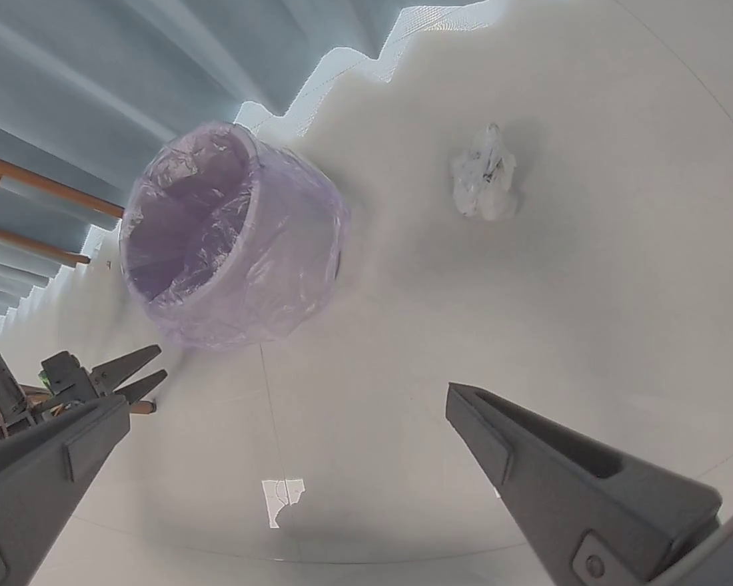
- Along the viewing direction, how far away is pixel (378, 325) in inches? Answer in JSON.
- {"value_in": 19.3}
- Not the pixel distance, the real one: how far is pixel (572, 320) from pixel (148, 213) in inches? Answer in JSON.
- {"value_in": 21.3}
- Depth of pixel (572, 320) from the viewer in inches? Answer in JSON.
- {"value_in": 15.9}
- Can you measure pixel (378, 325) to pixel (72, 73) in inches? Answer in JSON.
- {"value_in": 24.3}
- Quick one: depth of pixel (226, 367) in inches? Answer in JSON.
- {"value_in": 22.2}
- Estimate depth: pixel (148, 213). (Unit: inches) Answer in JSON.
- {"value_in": 14.6}
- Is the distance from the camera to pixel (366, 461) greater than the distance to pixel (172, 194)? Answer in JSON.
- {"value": true}
